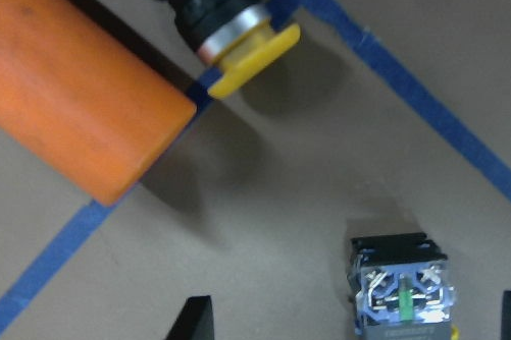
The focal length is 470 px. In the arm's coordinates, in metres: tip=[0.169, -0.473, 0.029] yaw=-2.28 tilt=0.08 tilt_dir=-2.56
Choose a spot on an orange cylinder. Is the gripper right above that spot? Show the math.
Orange cylinder: pixel (70, 93)
Spot straight below the gripper: (341, 265)
Error right in the picture ≈ -0.083 m
Error up in the picture ≈ 0.074 m
Picture right, in the arm's axes = (cos(yaw), sin(yaw)) = (cos(-2.28), sin(-2.28)) = (-0.651, -0.759)
Picture up, in the arm's axes = (-sin(yaw), cos(yaw)) = (0.759, -0.651)
Move = error right × picture right + error up × picture up = -0.083 × (-0.651, -0.759) + 0.074 × (0.759, -0.651) = (0.110, 0.015) m
Goal = tip + move = (0.169, -0.473) + (0.110, 0.015) = (0.279, -0.458) m
Distance to move = √(0.110² + 0.015²) = 0.111 m
Lined up (within 0.02 m)? 0.111 ≥ 0.02, so no
